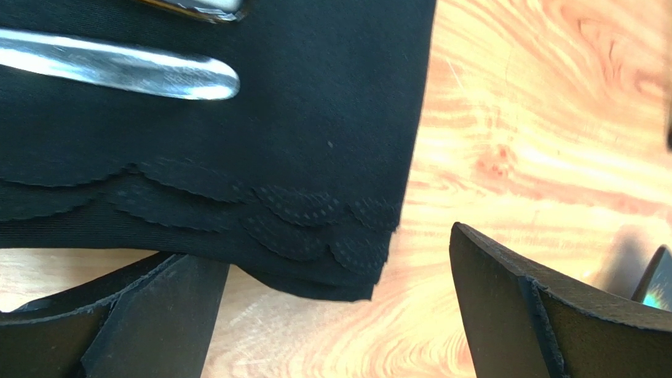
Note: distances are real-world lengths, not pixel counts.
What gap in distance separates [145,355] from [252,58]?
0.10 meters

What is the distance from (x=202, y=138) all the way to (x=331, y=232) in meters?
0.06

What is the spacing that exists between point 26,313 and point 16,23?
0.296ft

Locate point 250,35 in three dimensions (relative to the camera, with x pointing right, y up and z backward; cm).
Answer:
(-3.1, 5.6, -14.5)

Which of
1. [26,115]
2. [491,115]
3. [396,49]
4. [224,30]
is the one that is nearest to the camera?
[26,115]

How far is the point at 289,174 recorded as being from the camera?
148 millimetres

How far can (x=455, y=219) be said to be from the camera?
8.41 inches

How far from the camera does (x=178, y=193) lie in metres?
0.13

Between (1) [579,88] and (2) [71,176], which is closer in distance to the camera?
(2) [71,176]

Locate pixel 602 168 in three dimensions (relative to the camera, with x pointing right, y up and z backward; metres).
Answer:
(0.189, 0.015, -0.279)

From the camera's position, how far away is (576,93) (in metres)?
0.26

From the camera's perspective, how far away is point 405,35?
0.553ft

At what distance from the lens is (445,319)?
217mm

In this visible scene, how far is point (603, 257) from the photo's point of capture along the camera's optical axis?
29.1 cm

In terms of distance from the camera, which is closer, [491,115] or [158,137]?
[158,137]

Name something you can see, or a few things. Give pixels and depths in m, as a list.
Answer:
- black placemat (330,97): 0.157 m
- metal utensil handle (90,60): 0.121 m

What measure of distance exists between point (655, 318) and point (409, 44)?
135 mm

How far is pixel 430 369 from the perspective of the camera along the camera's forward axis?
0.21 meters
